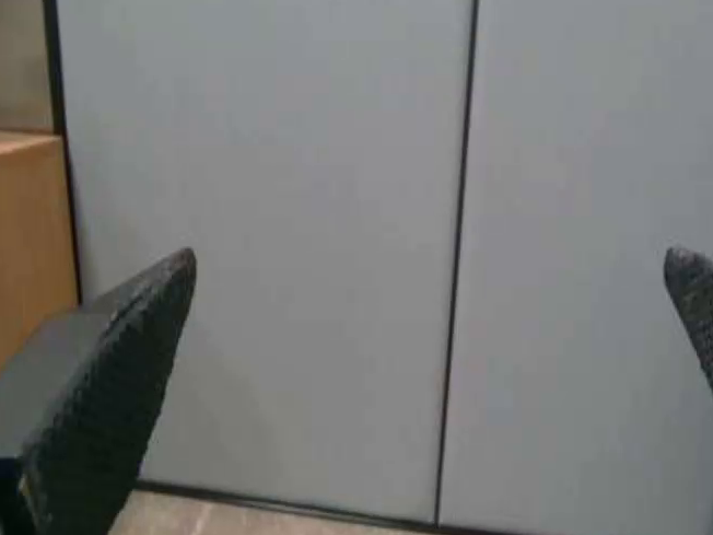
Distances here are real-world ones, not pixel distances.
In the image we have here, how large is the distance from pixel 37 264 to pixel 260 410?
1.104 feet

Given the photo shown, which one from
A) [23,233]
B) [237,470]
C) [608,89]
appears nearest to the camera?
[608,89]

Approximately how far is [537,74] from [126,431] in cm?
57.1

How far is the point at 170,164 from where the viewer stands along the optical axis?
28.24 inches

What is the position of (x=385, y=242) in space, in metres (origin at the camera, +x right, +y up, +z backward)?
(0.037, 0.025, -0.685)

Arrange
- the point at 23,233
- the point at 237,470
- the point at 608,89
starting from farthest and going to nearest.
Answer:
the point at 237,470, the point at 23,233, the point at 608,89

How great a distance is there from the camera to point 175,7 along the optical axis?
650 millimetres

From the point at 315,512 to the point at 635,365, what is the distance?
475 millimetres

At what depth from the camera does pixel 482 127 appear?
2.007 ft

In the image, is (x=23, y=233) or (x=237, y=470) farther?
(x=237, y=470)

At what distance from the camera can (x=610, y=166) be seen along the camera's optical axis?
59.2cm

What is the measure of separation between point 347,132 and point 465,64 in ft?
0.504

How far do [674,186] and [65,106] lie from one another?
2.544 ft

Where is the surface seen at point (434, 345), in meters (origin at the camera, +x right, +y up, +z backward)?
(0.105, -0.078, -0.716)

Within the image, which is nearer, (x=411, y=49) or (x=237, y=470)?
(x=411, y=49)

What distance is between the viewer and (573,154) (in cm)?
59.7

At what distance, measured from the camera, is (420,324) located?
2.328ft

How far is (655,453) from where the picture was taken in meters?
0.691

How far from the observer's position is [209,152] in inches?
27.56

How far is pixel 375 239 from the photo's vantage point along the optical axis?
68.6cm

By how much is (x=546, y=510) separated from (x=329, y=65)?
1.820 feet

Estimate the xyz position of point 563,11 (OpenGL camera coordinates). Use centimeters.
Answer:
(22.1, 20.6, -55.4)
